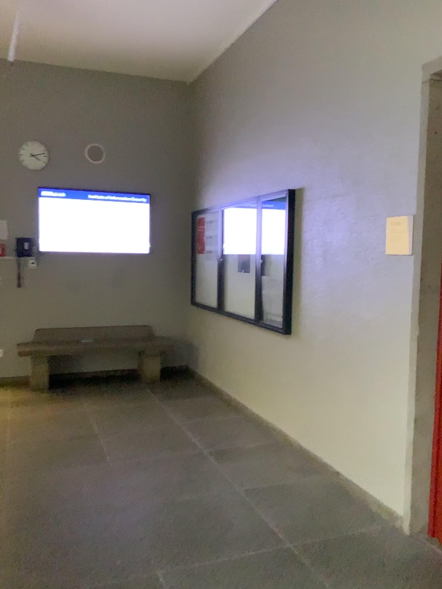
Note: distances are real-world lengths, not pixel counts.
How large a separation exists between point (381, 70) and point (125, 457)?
305 centimetres

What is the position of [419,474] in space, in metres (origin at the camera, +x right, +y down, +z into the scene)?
(1.05, 0.95, 2.81)

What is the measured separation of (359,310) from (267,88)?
221 cm

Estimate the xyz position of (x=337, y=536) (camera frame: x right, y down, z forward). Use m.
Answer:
(0.61, 1.28, 2.81)

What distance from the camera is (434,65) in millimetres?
2575

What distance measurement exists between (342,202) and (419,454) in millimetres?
1589

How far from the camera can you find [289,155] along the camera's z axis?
4.08m

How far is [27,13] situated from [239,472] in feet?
12.1

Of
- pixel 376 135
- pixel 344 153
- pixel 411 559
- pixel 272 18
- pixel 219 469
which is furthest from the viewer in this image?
pixel 272 18

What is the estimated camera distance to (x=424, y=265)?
8.90 feet

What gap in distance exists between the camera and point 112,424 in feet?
14.8

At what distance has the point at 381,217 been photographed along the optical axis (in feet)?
10.00

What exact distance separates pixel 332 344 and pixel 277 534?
1.26 meters

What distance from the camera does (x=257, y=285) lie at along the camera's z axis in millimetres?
4616

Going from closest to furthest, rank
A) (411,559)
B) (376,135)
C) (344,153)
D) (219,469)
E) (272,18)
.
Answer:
(411,559)
(376,135)
(344,153)
(219,469)
(272,18)

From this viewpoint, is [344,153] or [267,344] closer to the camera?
[344,153]

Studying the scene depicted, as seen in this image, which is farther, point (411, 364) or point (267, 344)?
point (267, 344)

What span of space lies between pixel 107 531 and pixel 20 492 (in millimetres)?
775

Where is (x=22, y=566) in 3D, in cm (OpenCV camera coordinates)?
(-93, 128, 250)

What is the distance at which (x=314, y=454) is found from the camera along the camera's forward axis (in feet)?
12.4

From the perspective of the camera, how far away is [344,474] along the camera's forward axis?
3.42 meters

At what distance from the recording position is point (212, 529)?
113 inches
